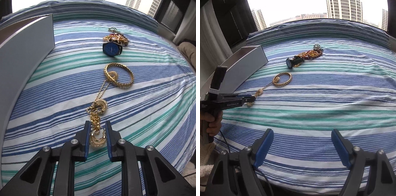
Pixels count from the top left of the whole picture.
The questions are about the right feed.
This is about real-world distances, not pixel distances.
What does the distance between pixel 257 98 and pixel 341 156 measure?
0.279m

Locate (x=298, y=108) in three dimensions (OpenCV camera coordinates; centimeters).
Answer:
(0.0, 2.7, 22.9)

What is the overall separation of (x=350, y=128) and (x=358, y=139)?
3.1 cm

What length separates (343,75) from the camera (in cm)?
26.9

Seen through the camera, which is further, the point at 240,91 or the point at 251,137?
the point at 240,91

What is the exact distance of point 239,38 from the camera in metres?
0.715

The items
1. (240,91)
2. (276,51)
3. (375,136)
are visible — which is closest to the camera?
(375,136)

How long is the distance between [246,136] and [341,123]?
0.809ft

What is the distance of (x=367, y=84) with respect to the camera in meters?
0.228

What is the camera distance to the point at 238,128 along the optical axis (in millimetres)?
230

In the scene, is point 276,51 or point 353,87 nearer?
point 353,87

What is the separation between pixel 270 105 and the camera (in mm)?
256

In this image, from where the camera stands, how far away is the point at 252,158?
0.063 metres

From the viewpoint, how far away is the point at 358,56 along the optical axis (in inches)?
12.82

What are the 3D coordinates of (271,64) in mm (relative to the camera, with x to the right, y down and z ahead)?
(-125, -160, 403)

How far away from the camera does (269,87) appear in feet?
0.989

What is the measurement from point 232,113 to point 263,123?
159 millimetres
